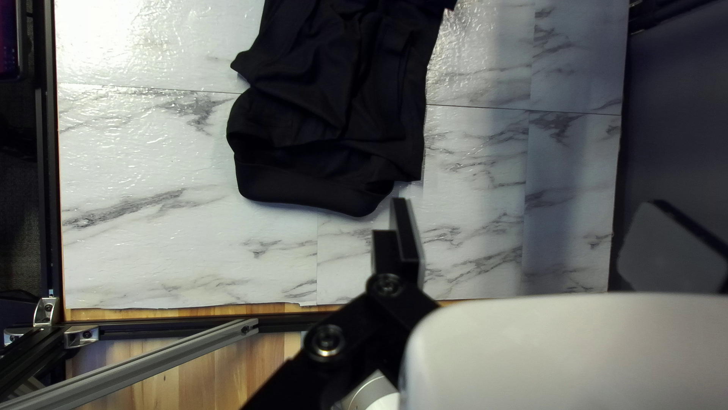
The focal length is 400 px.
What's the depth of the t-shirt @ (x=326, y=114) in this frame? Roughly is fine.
around 49 cm
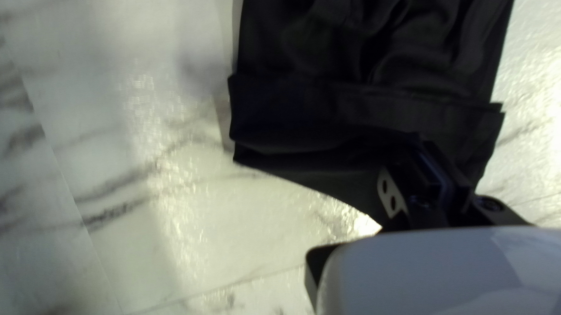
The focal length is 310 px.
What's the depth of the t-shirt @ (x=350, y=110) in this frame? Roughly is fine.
around 25 cm
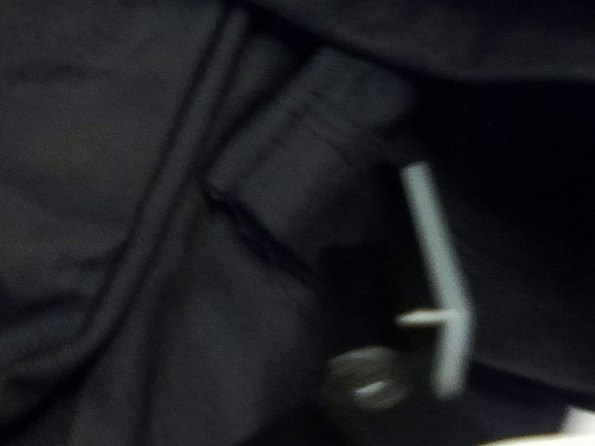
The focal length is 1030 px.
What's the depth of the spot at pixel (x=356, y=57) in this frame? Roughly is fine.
around 18 cm
